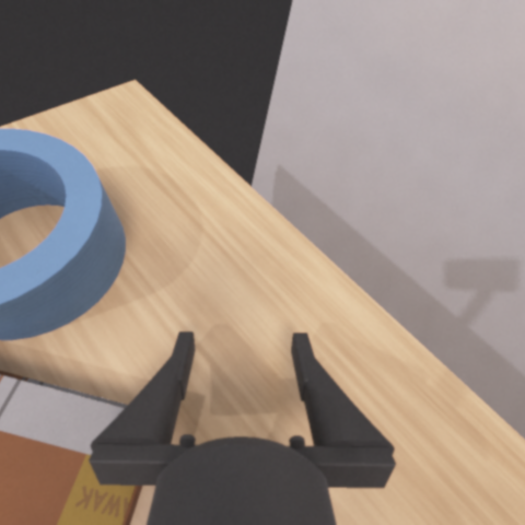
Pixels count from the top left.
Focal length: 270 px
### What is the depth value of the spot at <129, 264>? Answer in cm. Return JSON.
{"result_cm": 17.7}

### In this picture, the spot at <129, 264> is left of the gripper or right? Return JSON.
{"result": "left"}

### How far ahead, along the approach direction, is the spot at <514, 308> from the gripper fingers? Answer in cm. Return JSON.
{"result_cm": 17.7}

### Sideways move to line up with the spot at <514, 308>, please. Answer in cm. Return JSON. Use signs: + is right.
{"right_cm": 35.6}

